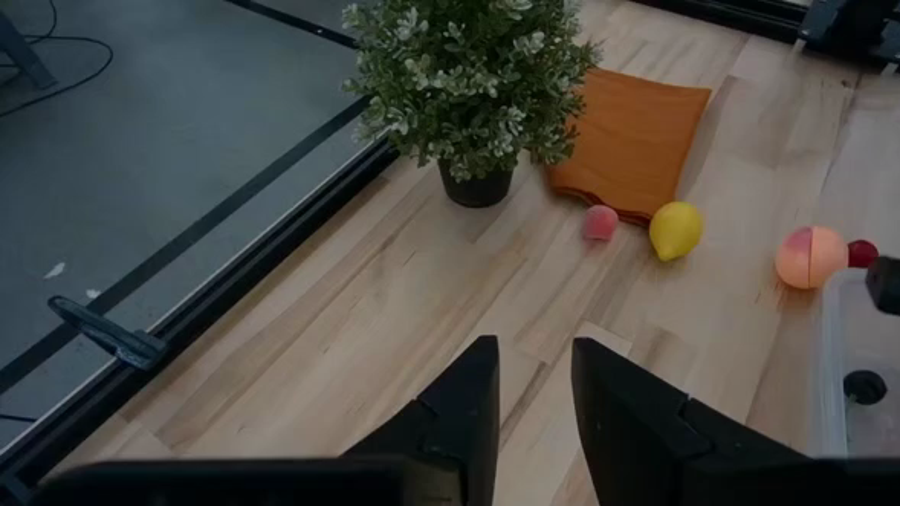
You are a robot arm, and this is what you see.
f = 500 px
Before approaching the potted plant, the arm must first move 1.0 inches to the left and 2.9 inches up.
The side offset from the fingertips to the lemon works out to 5.6 inches to the right.
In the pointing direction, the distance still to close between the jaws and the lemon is 12.2 inches.
